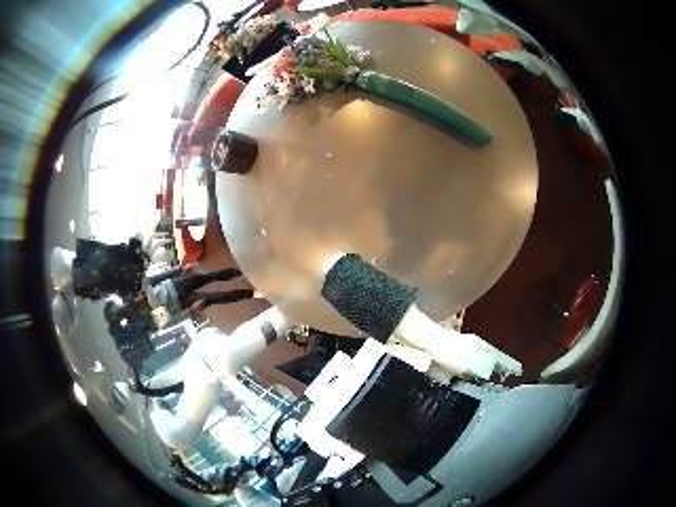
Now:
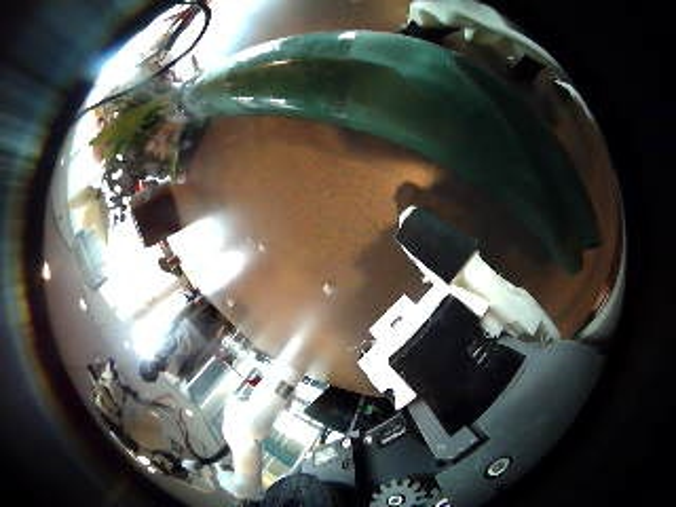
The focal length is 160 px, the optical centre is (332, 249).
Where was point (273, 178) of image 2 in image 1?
[354, 152]
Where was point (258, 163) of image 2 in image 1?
[350, 146]
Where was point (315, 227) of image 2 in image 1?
[364, 170]
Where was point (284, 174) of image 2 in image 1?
[359, 151]
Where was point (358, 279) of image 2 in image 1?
[375, 191]
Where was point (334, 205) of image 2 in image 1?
[374, 164]
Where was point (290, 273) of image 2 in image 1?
[343, 191]
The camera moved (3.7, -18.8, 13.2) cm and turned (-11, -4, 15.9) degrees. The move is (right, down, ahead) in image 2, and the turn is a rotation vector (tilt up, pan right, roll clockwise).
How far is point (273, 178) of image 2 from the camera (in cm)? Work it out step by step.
Match in image 1: (354, 152)
Lens distortion: too large to triangulate
Estimated depth ~ 9.3 cm
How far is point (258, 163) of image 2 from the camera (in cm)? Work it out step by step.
Match in image 1: (350, 146)
Lens distortion: too large to triangulate
Estimated depth ~ 9.2 cm
